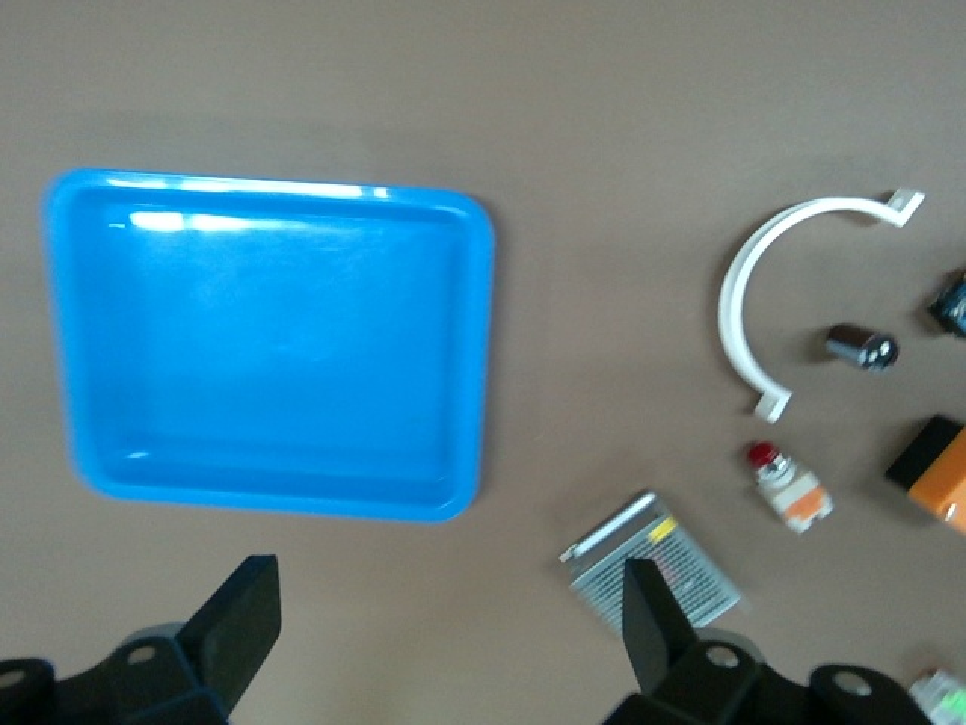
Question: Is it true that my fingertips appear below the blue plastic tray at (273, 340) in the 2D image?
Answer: Yes.

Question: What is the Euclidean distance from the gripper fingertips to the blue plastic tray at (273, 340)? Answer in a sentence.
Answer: The Euclidean distance from the gripper fingertips to the blue plastic tray is 36.8 cm.

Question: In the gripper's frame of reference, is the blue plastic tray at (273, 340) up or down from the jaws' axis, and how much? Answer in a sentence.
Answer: The TCP, moving up or down in the end effector's frame to center on the blue plastic tray at (273, 340), needs to go 5.8 cm up.

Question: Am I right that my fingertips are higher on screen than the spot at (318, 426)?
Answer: No.

